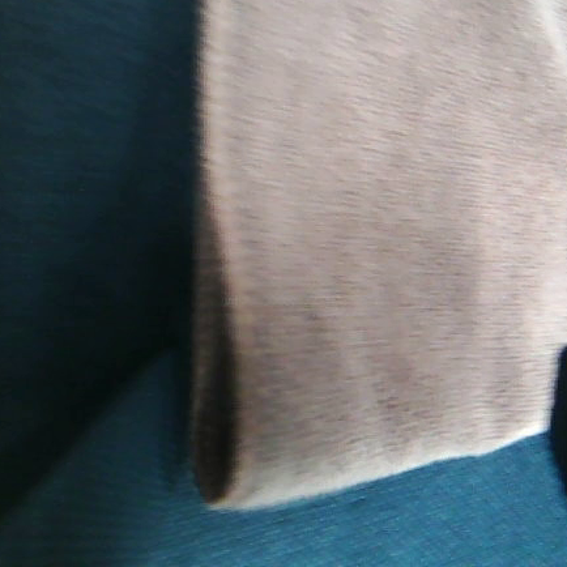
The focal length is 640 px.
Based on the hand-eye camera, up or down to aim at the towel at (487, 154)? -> up
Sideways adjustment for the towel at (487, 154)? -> 31 mm to the right
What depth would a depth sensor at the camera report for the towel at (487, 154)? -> 157 mm
